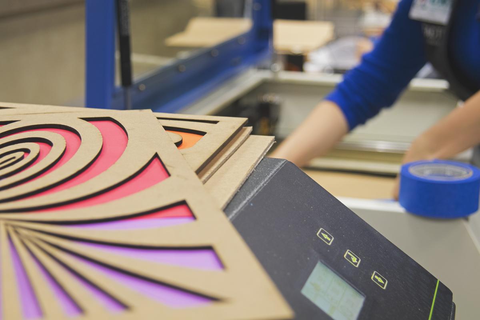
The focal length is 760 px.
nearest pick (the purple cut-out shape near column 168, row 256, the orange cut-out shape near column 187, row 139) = The purple cut-out shape
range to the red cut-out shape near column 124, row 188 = 0.601 metres
